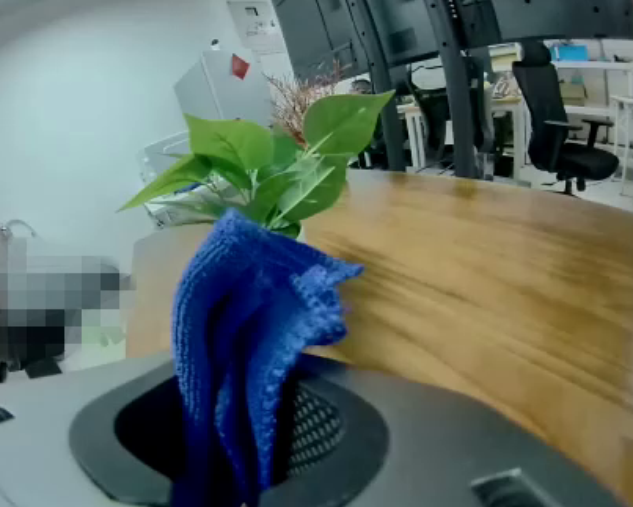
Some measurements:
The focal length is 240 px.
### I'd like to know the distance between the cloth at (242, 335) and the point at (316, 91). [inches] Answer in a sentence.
It's about 19.3 inches.

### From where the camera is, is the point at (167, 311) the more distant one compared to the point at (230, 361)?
Yes

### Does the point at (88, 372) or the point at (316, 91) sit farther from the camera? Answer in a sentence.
It's the point at (316, 91).

